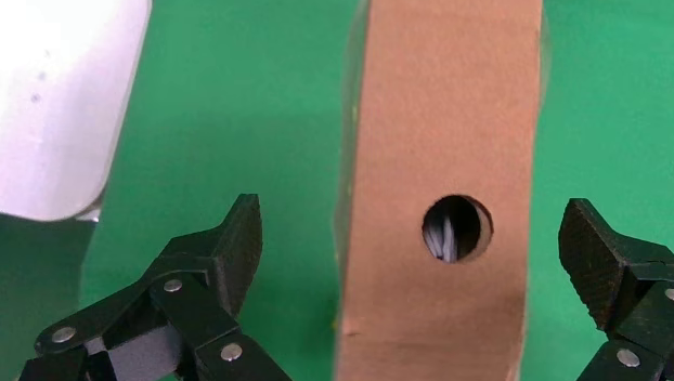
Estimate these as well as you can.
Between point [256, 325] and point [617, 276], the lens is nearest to point [617, 276].
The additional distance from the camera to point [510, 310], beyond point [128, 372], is 2.7cm.
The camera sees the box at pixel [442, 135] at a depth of 12.8cm.
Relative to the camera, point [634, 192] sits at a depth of 34.4cm.
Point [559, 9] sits 36.1cm from the camera.
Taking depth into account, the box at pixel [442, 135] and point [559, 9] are 30.7cm apart.
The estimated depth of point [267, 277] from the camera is 37.3cm.
